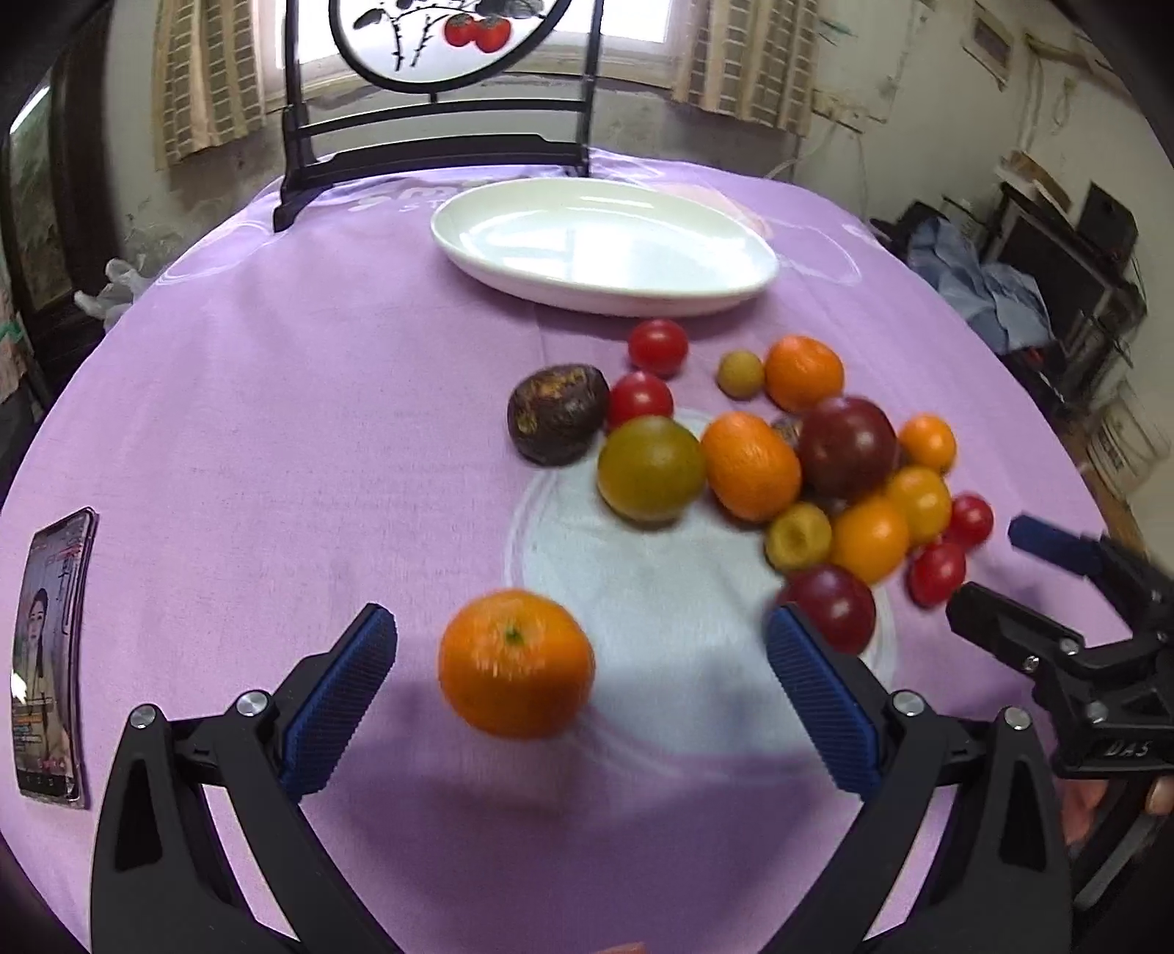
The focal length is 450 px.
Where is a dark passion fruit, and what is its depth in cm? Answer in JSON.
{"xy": [558, 415], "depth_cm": 17.2}
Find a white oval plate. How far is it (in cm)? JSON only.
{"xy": [610, 246], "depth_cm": 32.3}
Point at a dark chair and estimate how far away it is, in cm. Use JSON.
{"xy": [441, 147], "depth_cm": 39.5}
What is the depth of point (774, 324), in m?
0.284
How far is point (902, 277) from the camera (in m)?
0.397
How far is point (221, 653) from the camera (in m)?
0.117
